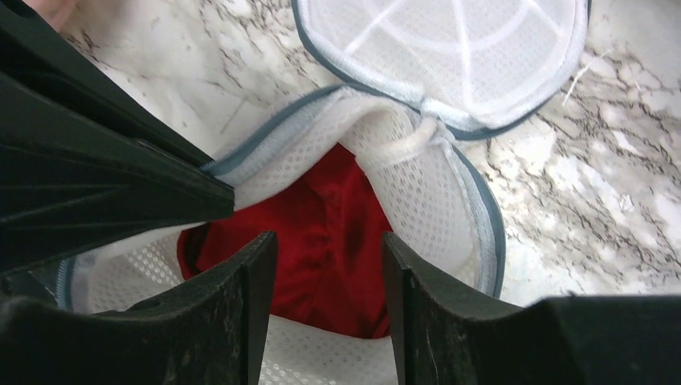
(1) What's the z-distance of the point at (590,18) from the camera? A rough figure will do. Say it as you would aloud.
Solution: twenty centimetres
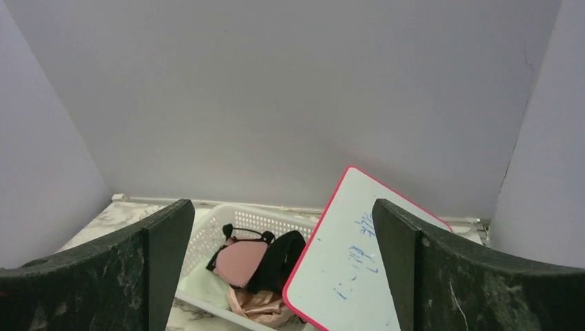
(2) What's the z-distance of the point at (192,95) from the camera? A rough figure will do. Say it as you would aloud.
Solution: seventy-seven centimetres
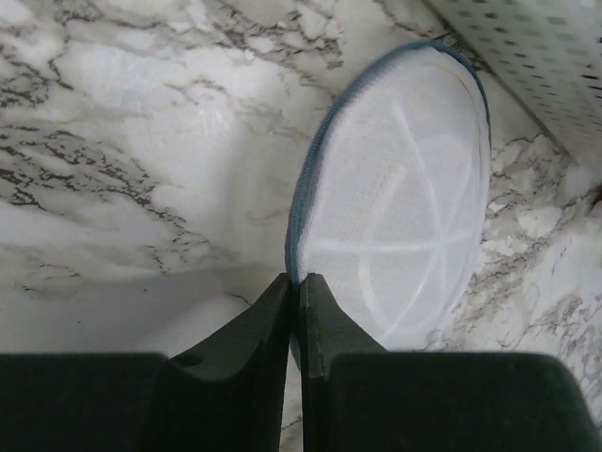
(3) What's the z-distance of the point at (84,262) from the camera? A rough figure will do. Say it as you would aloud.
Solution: twelve centimetres
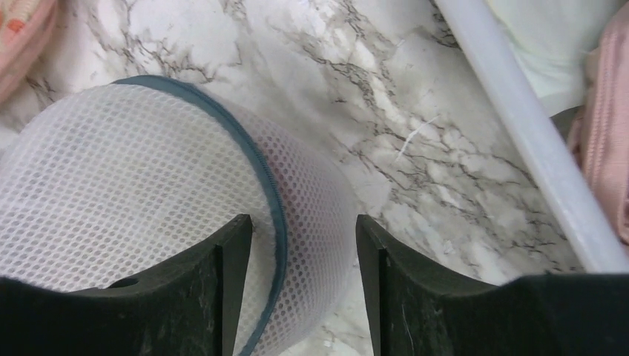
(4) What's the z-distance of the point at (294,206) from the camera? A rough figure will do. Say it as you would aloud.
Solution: seventeen centimetres
